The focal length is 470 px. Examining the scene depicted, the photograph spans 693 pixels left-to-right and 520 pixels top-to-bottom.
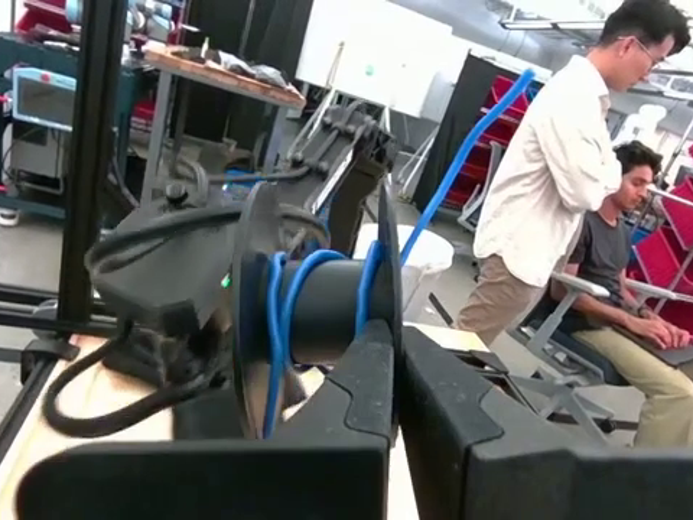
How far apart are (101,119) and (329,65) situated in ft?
14.59

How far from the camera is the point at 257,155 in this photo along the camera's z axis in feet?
10.60

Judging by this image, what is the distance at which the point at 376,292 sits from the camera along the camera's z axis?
0.12 meters

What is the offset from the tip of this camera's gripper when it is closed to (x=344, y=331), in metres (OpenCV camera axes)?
(-0.012, 0.000, 0.017)

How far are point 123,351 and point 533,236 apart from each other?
3.923 ft

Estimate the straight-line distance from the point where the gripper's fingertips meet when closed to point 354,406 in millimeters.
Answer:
45

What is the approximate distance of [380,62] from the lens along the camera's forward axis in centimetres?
472.0

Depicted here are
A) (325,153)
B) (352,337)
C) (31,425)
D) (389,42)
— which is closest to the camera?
(352,337)

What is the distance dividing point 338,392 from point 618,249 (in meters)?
2.31

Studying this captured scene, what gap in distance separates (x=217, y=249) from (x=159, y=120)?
2257 mm

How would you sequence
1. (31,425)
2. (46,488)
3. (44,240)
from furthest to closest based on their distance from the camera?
(44,240)
(31,425)
(46,488)

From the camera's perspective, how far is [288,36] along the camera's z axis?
11.742 ft

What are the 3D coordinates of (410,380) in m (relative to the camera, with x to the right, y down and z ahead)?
(0.011, 0.021, 0.081)

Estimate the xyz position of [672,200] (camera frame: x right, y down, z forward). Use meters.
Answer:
(2.018, -0.371, 2.856)

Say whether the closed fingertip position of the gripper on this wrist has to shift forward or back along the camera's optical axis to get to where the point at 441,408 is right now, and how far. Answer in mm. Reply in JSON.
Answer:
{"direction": "back", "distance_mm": 43}

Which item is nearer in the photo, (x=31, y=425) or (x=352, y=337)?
(x=352, y=337)

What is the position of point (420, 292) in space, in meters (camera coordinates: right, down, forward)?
(0.330, 0.144, 2.073)

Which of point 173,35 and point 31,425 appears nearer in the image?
point 31,425

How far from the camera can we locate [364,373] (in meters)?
0.08

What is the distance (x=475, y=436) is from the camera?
0.190 ft

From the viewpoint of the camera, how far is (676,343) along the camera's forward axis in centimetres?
175.3

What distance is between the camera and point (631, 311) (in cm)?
195.3

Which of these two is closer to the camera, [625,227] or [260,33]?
[625,227]

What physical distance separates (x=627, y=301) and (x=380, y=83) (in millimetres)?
3569

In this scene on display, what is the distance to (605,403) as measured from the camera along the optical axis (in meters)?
2.57

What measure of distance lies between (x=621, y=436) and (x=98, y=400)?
8.426 feet

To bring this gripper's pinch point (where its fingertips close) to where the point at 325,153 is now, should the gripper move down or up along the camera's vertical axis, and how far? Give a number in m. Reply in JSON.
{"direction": "up", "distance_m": 0.116}
